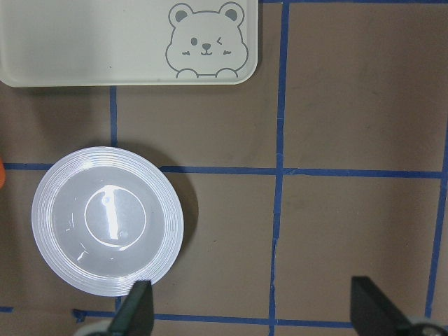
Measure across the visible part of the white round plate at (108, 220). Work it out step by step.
Physical span ~ 22.0 cm
Edges: (38, 248), (175, 193)
Apparent span = sqrt((175 - 38)**2 + (248 - 193)**2) = 148 px
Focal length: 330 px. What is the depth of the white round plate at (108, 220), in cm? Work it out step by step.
Depth = focal length * physical span / apparent span = 330 * 22.0 / 148 = 49.1 cm
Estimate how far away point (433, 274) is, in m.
0.491
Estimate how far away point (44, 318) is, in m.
0.531
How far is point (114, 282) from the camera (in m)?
0.490
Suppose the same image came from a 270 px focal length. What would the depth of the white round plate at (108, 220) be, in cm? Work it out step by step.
Depth = focal length * physical span / apparent span = 270 * 22.0 / 148 = 40.1 cm
